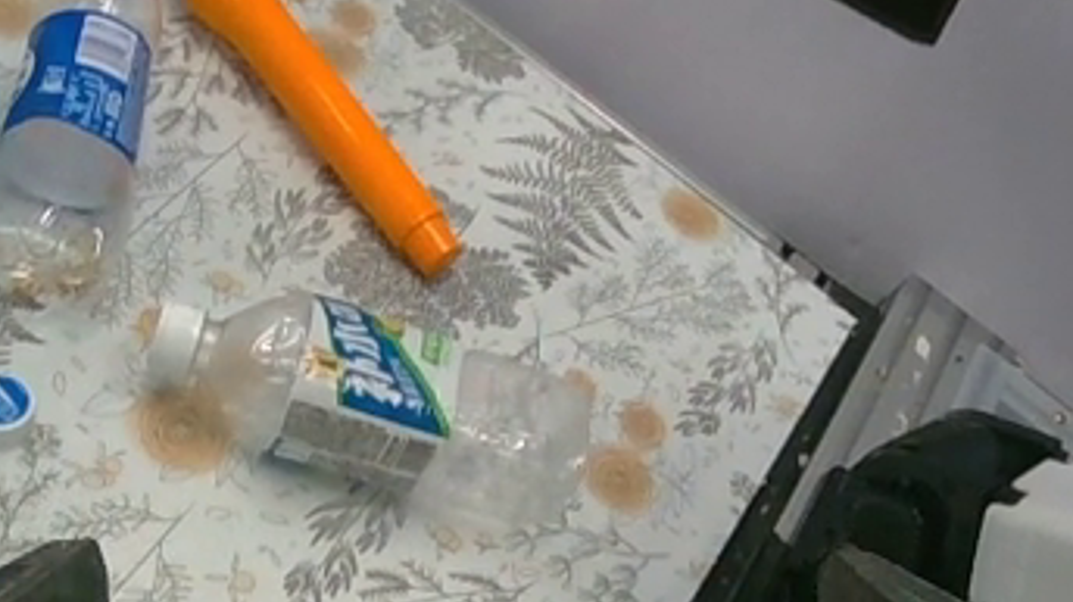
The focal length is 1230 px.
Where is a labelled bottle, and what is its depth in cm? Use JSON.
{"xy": [322, 382], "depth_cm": 51.3}
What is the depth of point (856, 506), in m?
0.53
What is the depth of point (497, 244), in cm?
68.4
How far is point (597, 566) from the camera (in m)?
0.59
